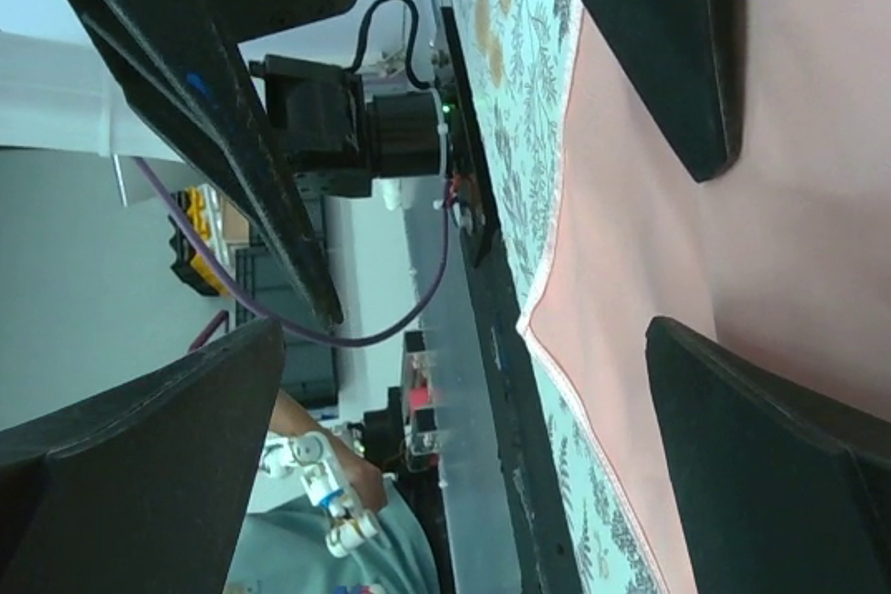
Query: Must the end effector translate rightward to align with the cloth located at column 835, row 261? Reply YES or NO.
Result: YES
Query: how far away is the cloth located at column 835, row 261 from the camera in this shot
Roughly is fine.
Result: About 121 mm
